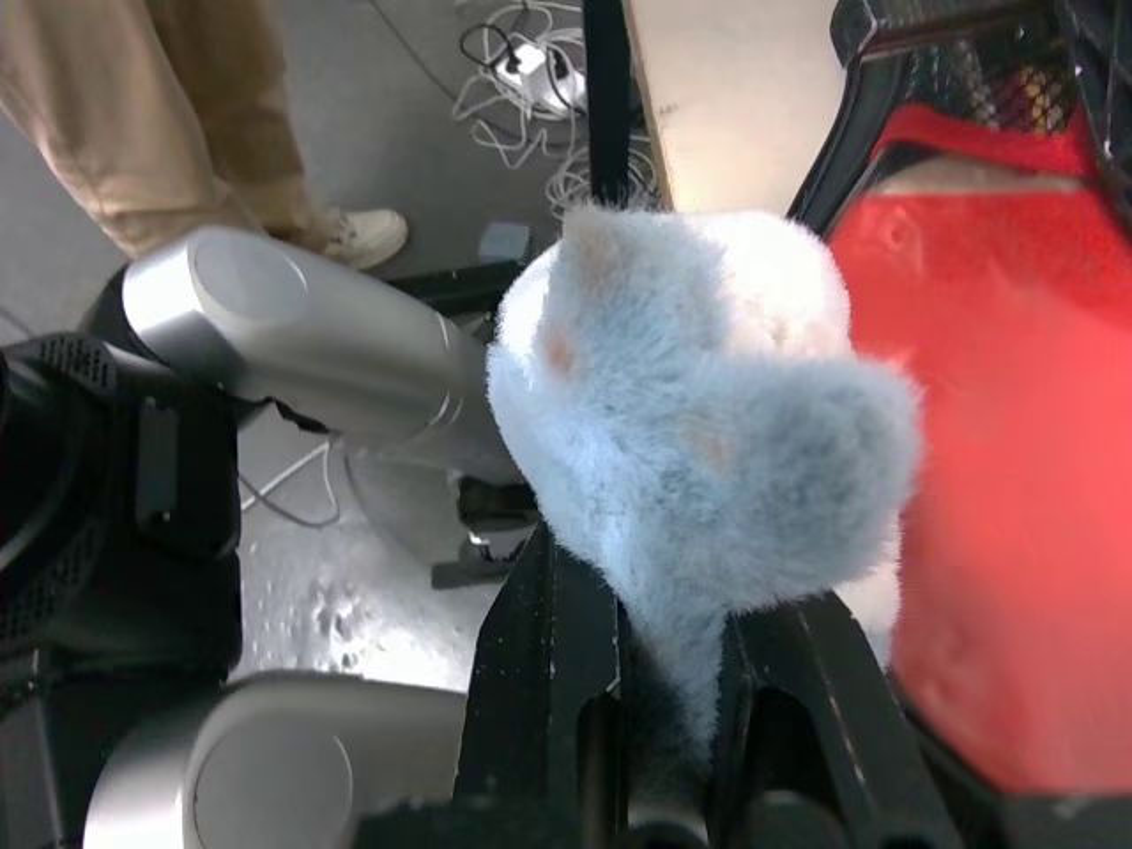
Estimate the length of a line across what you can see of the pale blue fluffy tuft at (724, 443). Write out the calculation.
Actual span ~ 4.0 cm
Edge pixels: (578, 204), (816, 593)
Span in the image = sqrt((816 - 578)**2 + (593 - 204)**2) = 456 px
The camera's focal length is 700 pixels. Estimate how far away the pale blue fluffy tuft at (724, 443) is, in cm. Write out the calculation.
Distance = focal length * actual span / span in the image = 700 * 4.0 / 456 = 6.1 cm
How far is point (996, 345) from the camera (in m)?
0.156
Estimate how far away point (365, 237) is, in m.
1.075
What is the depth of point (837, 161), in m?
0.175
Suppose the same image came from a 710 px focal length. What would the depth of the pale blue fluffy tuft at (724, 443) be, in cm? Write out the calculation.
Distance = focal length * actual span / span in the image = 710 * 4.0 / 456 = 6.2 cm
